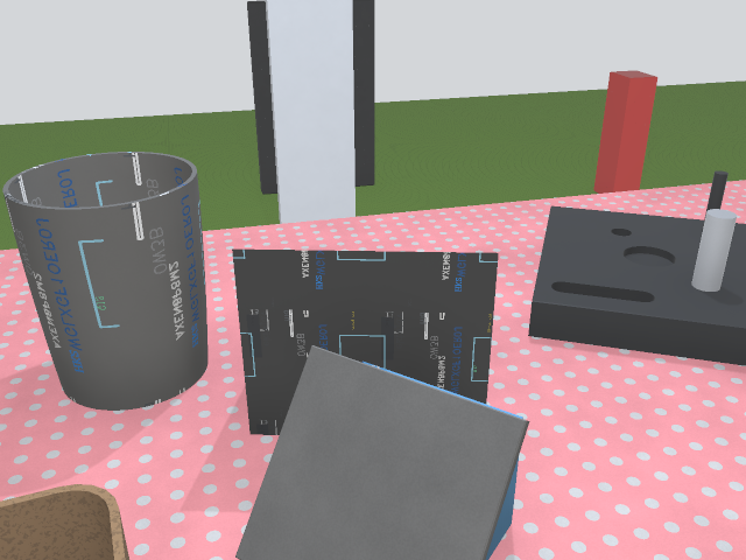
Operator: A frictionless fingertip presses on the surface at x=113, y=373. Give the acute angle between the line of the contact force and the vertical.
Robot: 86°
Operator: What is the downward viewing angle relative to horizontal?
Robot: 26°
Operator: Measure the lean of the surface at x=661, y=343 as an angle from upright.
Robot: 0°
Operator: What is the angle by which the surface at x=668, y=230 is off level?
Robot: 0°
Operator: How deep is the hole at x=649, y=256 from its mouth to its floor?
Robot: 0.5 centimeters
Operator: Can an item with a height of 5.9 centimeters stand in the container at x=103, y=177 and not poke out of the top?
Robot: yes
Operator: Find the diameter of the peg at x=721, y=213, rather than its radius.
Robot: 1.6 centimeters
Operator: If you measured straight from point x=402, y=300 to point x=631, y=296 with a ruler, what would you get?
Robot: 18.5 centimeters
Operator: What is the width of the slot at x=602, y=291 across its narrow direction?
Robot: 1.5 centimeters
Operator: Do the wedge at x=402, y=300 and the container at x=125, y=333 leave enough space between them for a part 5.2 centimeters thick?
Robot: no
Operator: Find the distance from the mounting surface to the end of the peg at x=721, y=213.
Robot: 4.6 centimeters
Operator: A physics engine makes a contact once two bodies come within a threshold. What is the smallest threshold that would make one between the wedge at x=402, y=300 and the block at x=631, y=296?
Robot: 3.5 centimeters
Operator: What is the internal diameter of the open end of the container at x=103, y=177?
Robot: 8.3 centimeters
